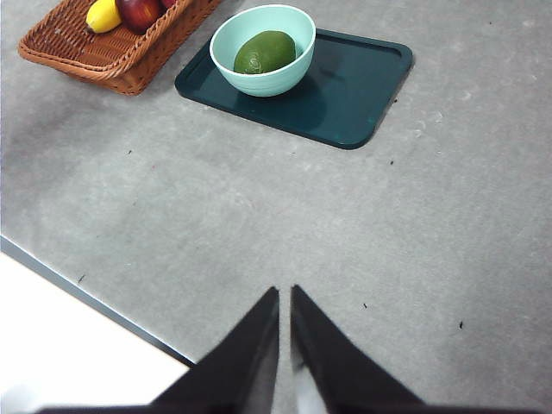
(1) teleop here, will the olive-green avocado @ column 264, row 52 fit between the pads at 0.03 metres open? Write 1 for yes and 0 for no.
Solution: 0
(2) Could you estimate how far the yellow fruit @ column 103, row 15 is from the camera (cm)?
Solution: about 55.0 centimetres
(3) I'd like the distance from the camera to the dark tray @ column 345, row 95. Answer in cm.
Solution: about 45.1 centimetres
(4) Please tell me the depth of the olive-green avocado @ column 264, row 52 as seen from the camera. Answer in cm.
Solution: about 43.2 centimetres
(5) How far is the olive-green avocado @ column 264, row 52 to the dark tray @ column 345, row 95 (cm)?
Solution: about 10.4 centimetres
